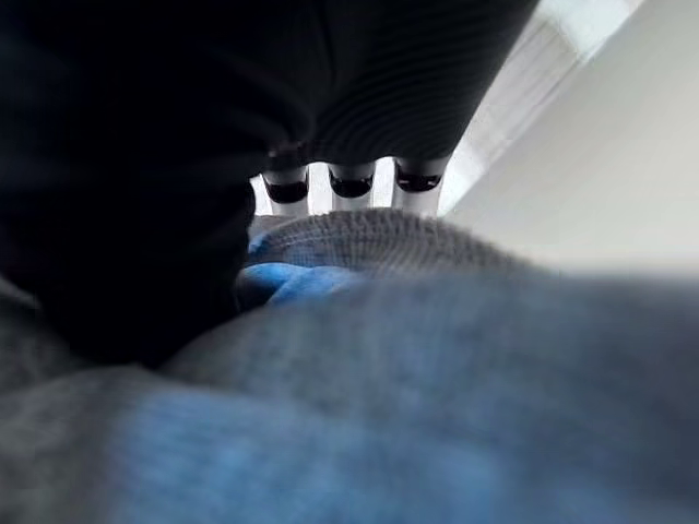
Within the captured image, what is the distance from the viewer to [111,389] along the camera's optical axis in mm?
61

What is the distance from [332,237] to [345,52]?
49 mm

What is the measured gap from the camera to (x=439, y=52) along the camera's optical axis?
0.061 meters

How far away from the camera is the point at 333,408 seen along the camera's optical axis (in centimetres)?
6.6

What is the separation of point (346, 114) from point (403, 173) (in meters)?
0.043

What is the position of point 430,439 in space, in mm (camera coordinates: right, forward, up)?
(17, 61, -28)

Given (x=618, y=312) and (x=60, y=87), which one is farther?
(x=618, y=312)

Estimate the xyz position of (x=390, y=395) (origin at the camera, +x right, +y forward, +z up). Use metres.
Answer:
(0.011, 0.067, -0.023)

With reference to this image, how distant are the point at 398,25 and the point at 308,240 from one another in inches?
2.32

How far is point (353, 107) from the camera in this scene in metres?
0.073

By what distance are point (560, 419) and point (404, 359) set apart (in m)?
0.028

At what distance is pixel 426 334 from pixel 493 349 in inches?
0.52

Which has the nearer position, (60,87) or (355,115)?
(60,87)

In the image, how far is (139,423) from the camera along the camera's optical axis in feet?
0.190

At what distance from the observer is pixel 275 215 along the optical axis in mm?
137

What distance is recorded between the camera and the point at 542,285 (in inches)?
2.99

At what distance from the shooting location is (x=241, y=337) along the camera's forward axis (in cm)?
7.4

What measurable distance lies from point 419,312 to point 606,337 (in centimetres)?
3.6

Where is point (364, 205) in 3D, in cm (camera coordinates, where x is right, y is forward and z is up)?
(1.2, 13.4, 2.9)

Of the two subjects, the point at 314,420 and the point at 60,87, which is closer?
the point at 60,87

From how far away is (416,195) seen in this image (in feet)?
0.405
